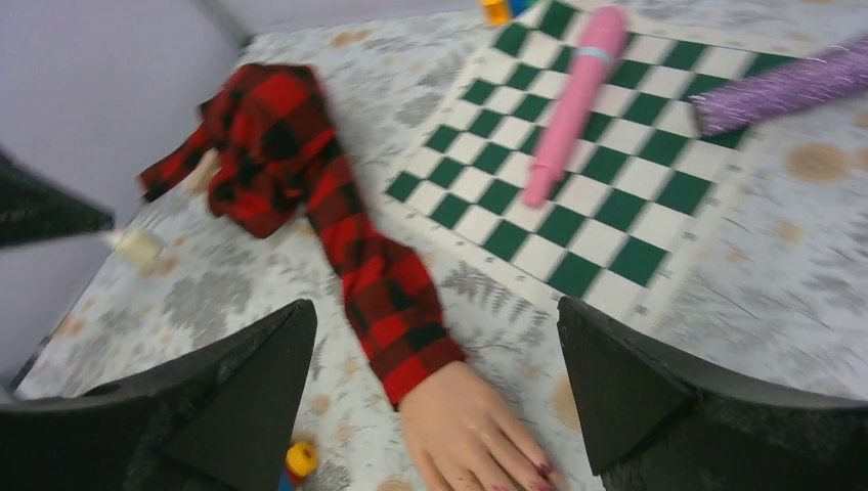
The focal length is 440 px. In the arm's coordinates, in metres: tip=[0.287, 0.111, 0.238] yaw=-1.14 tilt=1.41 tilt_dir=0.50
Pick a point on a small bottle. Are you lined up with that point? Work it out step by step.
Small bottle: pixel (299, 460)
Going straight down, the gripper lands at: (559, 415)
Gap right in the image ~ -0.221 m
Gap up in the image ~ -0.026 m
Image right, in the arm's axes = (cos(yaw), sin(yaw)) = (cos(-1.14), sin(-1.14)) = (0.418, -0.909)
Image up, in the arm's axes = (-sin(yaw), cos(yaw)) = (0.909, 0.418)
Move = gap right * image right + gap up * image up = -0.221 * (0.418, -0.909) + (-0.026) * (0.909, 0.418) = (-0.116, 0.190) m
New position = tip + move = (0.287, 0.111) + (-0.116, 0.190) = (0.171, 0.301) m
Length of the move = sqrt((-0.116)**2 + 0.190**2) = 0.223 m
Lined up (within 0.02 m)? 0.223 >= 0.02, so no
